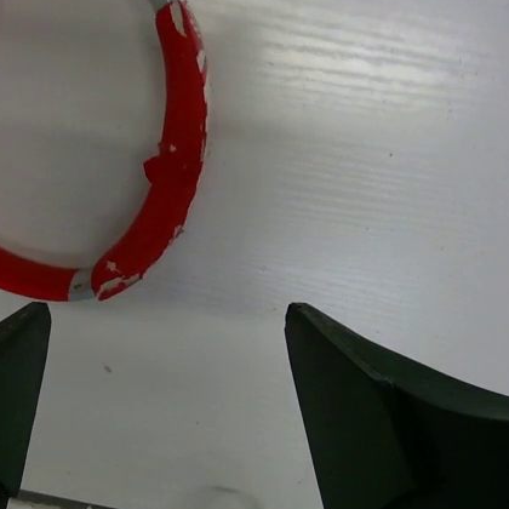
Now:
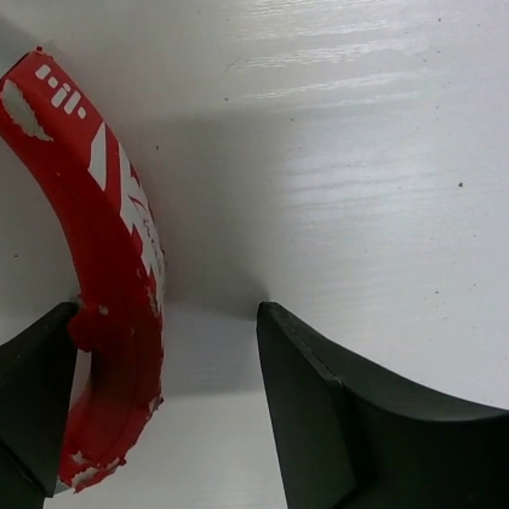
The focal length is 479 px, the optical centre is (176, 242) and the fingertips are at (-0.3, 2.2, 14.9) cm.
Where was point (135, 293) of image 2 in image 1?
[194, 140]
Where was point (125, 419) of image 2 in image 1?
[156, 236]
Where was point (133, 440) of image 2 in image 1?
[155, 259]
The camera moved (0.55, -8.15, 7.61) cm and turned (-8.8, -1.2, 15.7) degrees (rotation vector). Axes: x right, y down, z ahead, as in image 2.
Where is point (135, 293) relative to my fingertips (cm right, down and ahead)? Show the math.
Match in image 1: (194, 140)
Lens distortion: small
Corrected for the turn = (194, 140) rotated by (8.8, 1.2, -15.7) degrees = (165, 58)
Shift in y = 58 - 293 = -235 px
Pixels from centre = 58 - 242 = -184 px
Depth = (focal length * move down - pixels from centre * move ahead) / shift = (479 * (-8.15) - (-184) * 7.61) / (-235) = (-3903.85 - (-1400.24)) / (-235) = -2503.61 / (-235) = 10.7 cm
Right of the camera = (x - centre x) * depth / focal length = (135 - 176) * 10.7 / 479 = -0.9 cm
Down from the camera = (y - centre y) * depth / focal length = (293 - 242) * 10.7 / 479 = 1.1 cm
Offset = (right, down, depth) - fingertips = (-0.9, 1.1, 10.7) - (-0.3, 2.2, 14.9) = (-0.6, -1.1, -4.2) cm
Between the fingers? no
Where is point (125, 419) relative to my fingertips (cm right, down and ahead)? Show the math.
Match in image 1: (156, 236)
Lens distortion: small
Corrected for the turn = (156, 236) rotated by (8.8, 1.2, -15.7) degrees = (155, 167)
Shift in y = 167 - 419 = -252 px
Pixels from centre = 167 - 242 = -75 px
Depth = (focal length * move down - pixels from centre * move ahead) / shift = (479 * (-8.15) - (-75) * 7.61) / (-252) = (-3903.85 - (-570.75)) / (-252) = -3333.1 / (-252) = 13.2 cm
Right of the camera = (x - centre x) * depth / focal length = (125 - 176) * 13.2 / 479 = -1.4 cm
Down from the camera = (y - centre y) * depth / focal length = (419 - 242) * 13.2 / 479 = 4.9 cm
Offset = (right, down, depth) - fingertips = (-1.4, 4.9, 13.2) - (-0.3, 2.2, 14.9) = (-1.1, 2.7, -1.7) cm
Between the fingers? maybe
